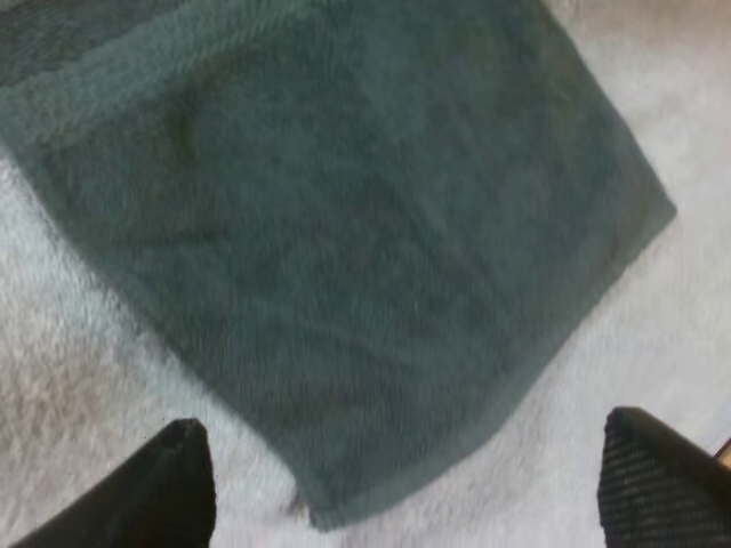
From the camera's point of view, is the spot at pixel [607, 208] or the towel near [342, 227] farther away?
spot at pixel [607, 208]
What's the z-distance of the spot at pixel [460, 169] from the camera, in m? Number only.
0.356
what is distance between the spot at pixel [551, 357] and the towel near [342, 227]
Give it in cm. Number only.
13.6
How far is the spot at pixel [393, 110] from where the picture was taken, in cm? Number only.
34.1
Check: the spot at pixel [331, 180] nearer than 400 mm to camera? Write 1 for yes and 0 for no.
1
